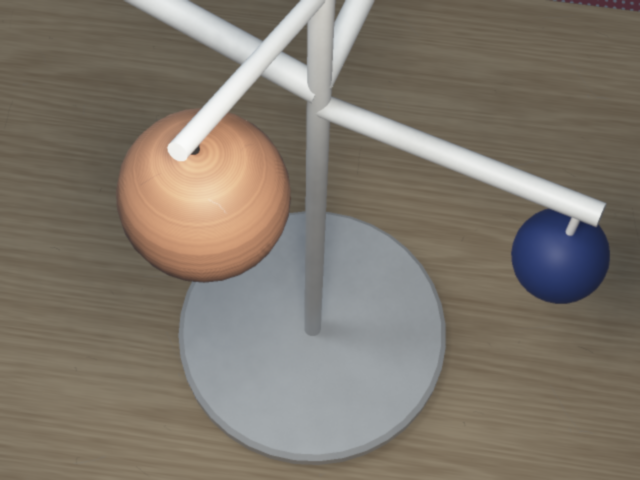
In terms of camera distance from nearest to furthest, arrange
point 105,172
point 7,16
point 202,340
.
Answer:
point 202,340
point 105,172
point 7,16

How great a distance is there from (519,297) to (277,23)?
0.250 m

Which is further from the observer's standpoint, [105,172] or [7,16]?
[7,16]

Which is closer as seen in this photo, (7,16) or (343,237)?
(343,237)

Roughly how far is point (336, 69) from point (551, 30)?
0.389m

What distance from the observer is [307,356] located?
2.328 feet

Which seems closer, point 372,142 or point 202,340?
point 202,340

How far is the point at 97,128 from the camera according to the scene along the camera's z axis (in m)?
0.790

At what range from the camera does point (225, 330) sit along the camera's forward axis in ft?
2.348

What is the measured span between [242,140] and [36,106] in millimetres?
449

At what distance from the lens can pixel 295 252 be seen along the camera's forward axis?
2.422 feet

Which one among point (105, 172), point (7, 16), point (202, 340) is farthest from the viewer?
point (7, 16)

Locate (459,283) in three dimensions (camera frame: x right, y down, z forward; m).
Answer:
(0.085, 0.027, 0.746)

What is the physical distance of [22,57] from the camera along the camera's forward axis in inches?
31.98

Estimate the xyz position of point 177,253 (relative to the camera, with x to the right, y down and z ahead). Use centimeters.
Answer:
(-4.4, 0.4, 37.9)

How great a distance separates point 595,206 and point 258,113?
1.226 feet

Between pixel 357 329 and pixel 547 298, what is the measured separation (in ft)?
0.775

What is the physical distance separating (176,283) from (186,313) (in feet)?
0.099

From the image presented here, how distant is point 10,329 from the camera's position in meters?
0.729

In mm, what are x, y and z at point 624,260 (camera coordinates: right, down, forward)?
(188, 13, 755)

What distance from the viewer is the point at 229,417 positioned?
69.3 cm

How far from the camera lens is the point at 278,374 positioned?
70.4 cm

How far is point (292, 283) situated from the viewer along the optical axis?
729 millimetres
